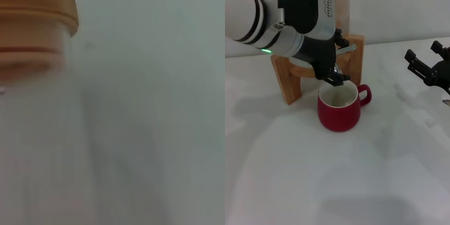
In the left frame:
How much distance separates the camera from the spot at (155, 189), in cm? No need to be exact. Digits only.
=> 44
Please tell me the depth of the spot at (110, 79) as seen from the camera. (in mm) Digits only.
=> 455
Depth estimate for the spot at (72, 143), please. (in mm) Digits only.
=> 349
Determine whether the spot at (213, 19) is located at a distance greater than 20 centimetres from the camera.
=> yes
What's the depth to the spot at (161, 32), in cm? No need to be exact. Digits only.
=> 44
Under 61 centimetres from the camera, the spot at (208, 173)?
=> yes
